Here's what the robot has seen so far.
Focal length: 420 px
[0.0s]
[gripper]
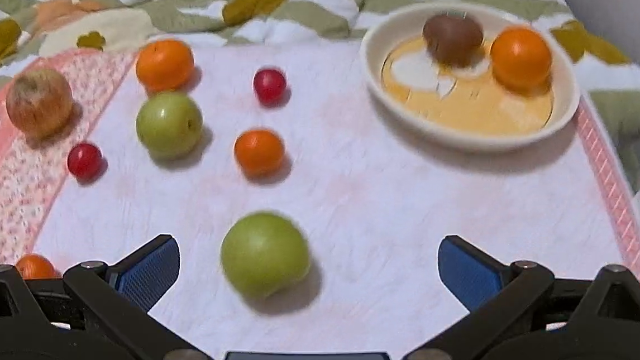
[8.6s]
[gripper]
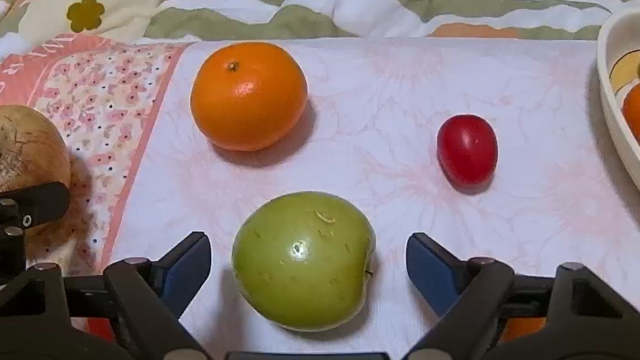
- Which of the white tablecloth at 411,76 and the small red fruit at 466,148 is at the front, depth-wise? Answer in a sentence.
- I'd say the small red fruit.
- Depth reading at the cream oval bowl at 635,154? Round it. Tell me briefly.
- Close to 16 cm.
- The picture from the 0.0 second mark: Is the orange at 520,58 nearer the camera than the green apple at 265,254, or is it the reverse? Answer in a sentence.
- The green apple is closer.
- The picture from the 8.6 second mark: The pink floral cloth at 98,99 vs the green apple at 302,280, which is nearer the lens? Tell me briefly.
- The green apple, it seems.
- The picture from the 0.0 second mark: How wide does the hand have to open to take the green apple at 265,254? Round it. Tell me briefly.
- 5 cm
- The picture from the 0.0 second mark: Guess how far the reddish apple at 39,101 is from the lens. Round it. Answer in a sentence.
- It's 33 cm away.
